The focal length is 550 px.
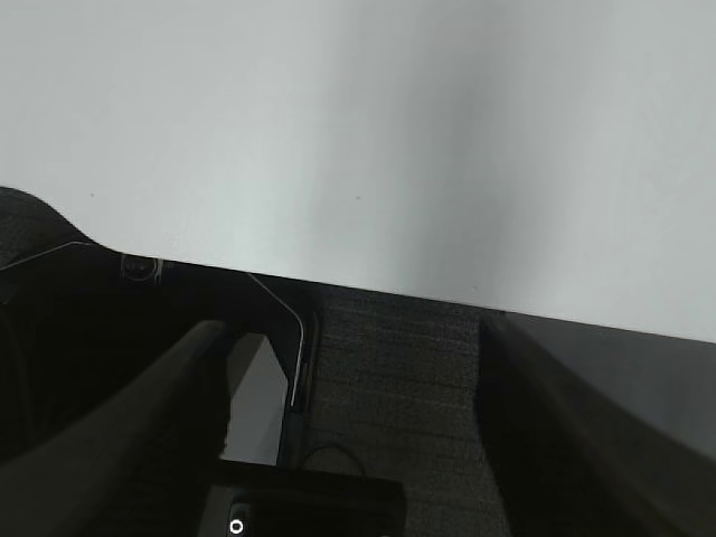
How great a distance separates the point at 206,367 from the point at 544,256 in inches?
8.71

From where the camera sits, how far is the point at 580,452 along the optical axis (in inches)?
2.85

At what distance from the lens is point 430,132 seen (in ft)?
0.909

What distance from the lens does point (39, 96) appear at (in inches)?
10.81

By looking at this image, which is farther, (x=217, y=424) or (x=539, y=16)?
(x=539, y=16)

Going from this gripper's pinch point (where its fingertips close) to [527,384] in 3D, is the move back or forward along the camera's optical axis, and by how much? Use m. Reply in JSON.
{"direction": "back", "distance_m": 0.030}

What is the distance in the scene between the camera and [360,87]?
0.900 feet

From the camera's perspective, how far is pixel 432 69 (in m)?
0.273

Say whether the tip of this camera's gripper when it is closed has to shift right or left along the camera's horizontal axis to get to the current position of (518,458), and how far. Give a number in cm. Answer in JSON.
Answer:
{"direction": "right", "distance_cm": 2.9}

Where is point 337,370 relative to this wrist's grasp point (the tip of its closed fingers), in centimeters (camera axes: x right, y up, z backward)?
(-4.4, -21.1, -93.8)

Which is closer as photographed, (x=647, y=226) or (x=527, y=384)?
(x=527, y=384)

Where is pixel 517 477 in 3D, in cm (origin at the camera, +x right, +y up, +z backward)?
(2.8, -4.0, -9.8)

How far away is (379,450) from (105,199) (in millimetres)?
918

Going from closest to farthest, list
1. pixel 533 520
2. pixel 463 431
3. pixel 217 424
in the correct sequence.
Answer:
pixel 533 520, pixel 217 424, pixel 463 431

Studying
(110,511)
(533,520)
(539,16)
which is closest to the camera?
(110,511)

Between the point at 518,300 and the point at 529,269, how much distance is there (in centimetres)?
1.7

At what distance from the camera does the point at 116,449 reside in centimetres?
7.3

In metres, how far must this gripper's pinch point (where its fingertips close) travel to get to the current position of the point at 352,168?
0.171

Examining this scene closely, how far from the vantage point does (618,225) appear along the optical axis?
284 millimetres

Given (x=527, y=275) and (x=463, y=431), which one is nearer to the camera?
(x=527, y=275)

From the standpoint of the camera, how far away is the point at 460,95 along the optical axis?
0.275m

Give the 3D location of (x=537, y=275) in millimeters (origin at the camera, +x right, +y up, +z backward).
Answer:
(92, -14, -286)

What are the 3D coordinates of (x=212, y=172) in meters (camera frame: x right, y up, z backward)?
(-0.075, 0.038, -0.279)

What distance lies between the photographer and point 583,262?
28.6 cm

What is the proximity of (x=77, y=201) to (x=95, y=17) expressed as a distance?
9.1 centimetres

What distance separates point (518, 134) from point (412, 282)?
0.092 m

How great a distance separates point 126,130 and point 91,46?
0.142 feet
